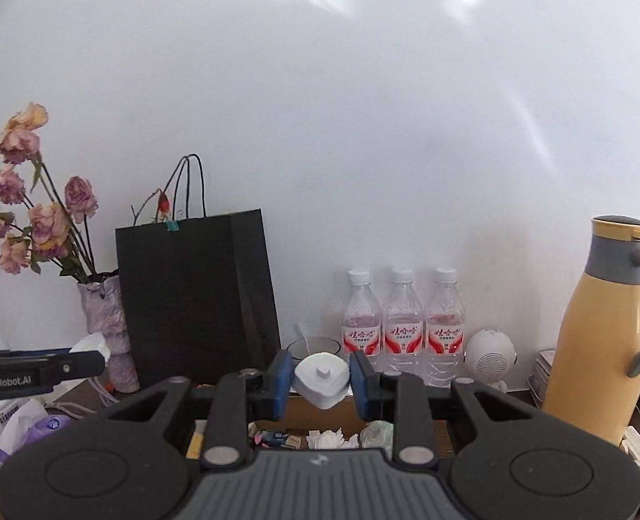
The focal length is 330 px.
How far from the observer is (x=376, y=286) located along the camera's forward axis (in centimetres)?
50.4

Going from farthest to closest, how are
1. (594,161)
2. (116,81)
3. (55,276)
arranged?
1. (55,276)
2. (116,81)
3. (594,161)

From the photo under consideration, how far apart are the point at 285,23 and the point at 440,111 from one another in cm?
29.7

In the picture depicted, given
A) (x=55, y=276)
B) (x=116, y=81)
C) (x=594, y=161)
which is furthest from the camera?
(x=55, y=276)

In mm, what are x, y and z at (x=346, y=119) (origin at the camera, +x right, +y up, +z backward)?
(40, 214, -471)

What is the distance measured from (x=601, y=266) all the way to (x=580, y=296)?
1.86 inches

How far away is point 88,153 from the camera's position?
59.3 centimetres

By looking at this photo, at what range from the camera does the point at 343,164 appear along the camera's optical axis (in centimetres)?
48.6

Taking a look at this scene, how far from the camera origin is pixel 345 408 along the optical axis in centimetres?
42.1

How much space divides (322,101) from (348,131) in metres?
0.06

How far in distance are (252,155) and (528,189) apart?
44.1cm

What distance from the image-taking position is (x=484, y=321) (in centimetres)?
47.8

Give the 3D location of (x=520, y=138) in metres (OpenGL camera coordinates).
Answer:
(0.304, 0.190, -0.414)

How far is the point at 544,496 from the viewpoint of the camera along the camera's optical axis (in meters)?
0.04

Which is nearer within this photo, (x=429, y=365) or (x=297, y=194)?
(x=429, y=365)

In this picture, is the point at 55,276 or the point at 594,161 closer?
the point at 594,161

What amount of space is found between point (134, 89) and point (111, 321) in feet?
1.53

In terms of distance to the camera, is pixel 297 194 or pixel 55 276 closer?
pixel 297 194

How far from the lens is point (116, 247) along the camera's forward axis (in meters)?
0.49

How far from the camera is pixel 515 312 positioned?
465 mm

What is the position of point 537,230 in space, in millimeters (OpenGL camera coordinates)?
(337, 51, -435)

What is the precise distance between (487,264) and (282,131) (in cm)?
38.0

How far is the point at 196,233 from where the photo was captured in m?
0.45
